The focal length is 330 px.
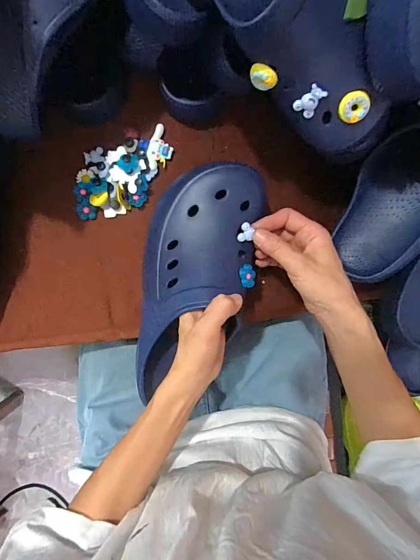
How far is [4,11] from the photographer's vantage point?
258 millimetres

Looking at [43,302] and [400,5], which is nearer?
[400,5]

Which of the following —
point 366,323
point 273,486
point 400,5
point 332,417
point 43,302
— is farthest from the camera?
point 332,417

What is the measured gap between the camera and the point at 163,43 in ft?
1.135

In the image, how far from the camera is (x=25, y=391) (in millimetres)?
1018

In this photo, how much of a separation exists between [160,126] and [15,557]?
477mm

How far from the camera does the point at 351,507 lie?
0.303 meters

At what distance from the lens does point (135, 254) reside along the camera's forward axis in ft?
1.394

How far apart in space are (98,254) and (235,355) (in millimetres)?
272

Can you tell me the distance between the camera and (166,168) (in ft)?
1.374

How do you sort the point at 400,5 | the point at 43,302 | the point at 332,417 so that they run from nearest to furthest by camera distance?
the point at 400,5, the point at 43,302, the point at 332,417

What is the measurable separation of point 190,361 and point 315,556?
0.168 metres

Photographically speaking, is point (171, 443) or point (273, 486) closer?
point (171, 443)

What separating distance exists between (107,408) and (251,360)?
0.229 metres

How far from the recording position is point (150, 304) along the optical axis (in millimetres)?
357

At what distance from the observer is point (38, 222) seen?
1.300ft

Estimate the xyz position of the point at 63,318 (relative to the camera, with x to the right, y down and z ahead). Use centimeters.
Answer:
(-18.9, 5.0, 41.4)

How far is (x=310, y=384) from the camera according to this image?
534mm

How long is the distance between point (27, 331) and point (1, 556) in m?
0.224

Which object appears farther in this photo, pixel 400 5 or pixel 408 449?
pixel 408 449

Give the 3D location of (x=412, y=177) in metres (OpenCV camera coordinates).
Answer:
(0.230, -0.117, 0.388)

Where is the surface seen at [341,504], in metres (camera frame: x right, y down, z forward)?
(0.121, 0.208, 0.308)

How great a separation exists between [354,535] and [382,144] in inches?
14.41
